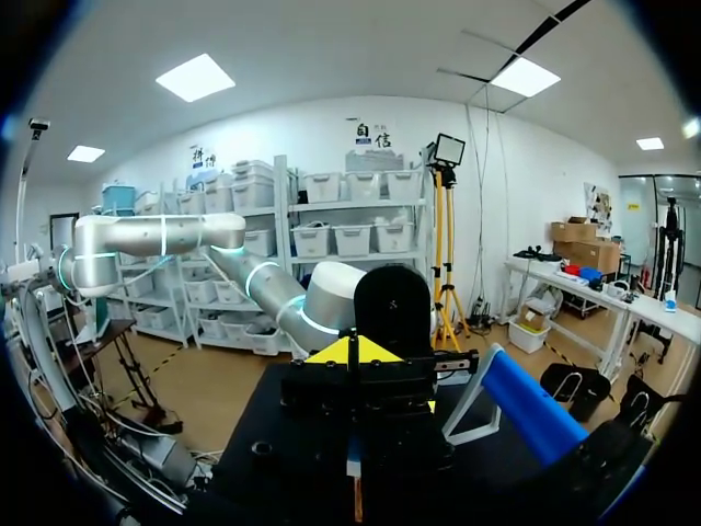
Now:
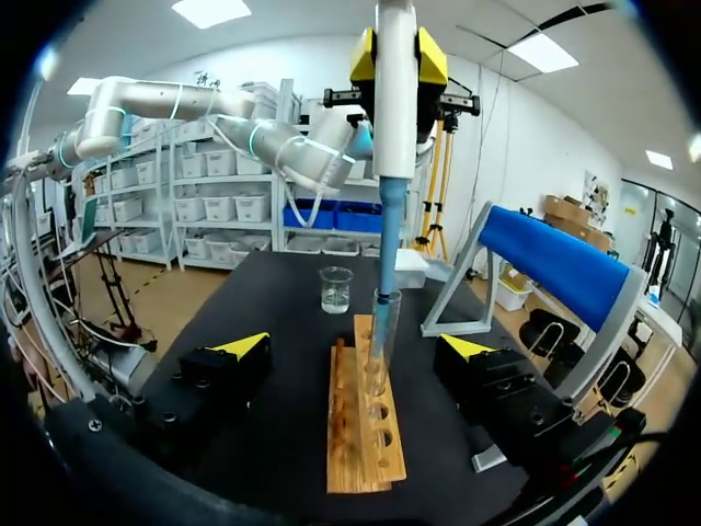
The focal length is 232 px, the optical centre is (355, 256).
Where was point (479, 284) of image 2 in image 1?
[497, 330]
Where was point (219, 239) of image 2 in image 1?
[233, 320]
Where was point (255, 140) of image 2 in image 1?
[253, 289]
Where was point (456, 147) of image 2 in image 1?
[456, 199]
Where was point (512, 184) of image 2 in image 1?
[516, 222]
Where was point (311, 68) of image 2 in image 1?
[302, 137]
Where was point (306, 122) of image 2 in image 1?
[304, 199]
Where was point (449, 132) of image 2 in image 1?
[448, 187]
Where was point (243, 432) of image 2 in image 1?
out of view
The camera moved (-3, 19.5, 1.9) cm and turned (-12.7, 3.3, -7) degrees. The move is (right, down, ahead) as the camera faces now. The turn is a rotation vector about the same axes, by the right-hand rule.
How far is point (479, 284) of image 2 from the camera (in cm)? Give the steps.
In image 1: (497, 330)
Lens distortion: too large to triangulate
Depth ≈ 235.9 cm
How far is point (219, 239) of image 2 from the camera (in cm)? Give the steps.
In image 1: (233, 320)
Lens distortion: too large to triangulate
Depth ≈ 199.5 cm
